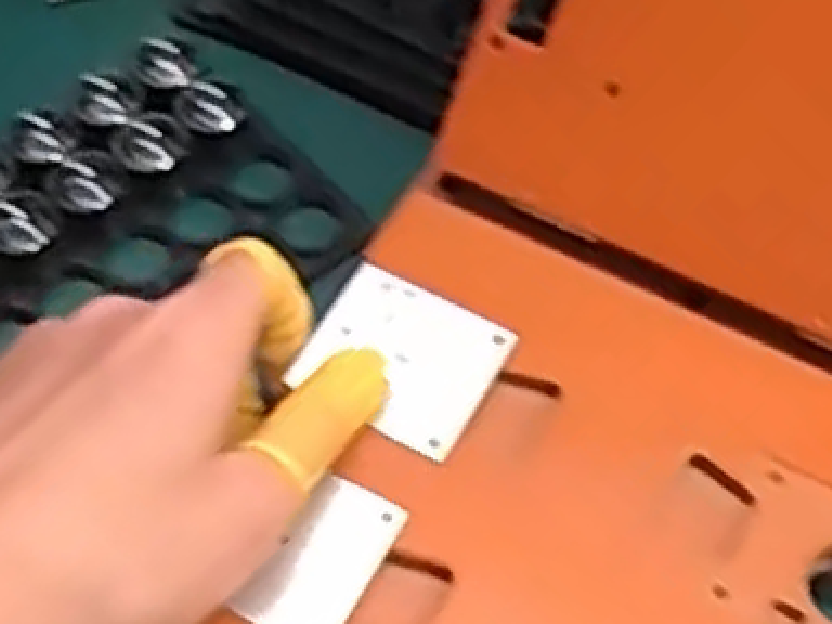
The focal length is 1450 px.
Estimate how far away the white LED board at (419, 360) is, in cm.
38.7
